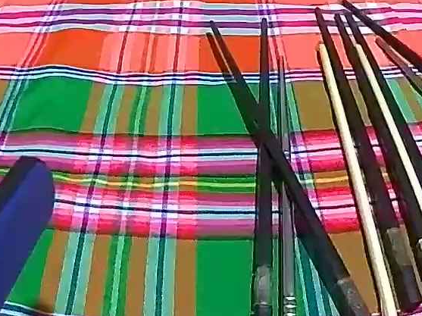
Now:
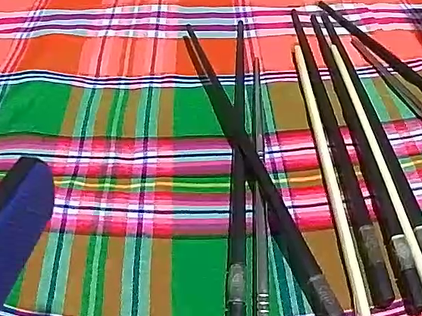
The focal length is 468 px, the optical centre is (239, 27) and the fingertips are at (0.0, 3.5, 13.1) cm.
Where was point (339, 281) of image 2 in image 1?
[366, 284]
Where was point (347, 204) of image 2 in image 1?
[373, 206]
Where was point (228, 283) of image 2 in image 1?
[254, 286]
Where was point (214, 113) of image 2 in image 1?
[238, 111]
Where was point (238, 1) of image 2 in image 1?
out of view
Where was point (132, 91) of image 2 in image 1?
[154, 88]
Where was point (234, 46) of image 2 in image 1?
[258, 44]
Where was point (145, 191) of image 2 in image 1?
[169, 190]
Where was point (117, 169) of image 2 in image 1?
[139, 167]
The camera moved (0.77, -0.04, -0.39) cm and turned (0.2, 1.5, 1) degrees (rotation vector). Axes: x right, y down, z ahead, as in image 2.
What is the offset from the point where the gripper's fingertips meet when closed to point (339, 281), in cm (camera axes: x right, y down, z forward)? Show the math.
Match in image 1: (366, 284)
Lens distortion: too large to triangulate
Depth ~ 17.0 cm
Right of the camera ~ 4.1 cm
Down from the camera ~ 10.5 cm
Offset = (right, down, depth) - fingertips = (4.1, 10.5, 17.0) - (0.0, 3.5, 13.1) = (4.1, 7.0, 3.9) cm
Is that point where the fingertips would close? no
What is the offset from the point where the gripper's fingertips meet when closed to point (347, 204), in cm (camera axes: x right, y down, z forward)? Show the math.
Match in image 1: (373, 206)
Lens distortion: too large to triangulate
Depth ~ 20.3 cm
Right of the camera ~ 5.1 cm
Down from the camera ~ 8.3 cm
Offset = (right, down, depth) - fingertips = (5.1, 8.3, 20.3) - (0.0, 3.5, 13.1) = (5.1, 4.8, 7.2) cm
Is that point where the fingertips would close? no
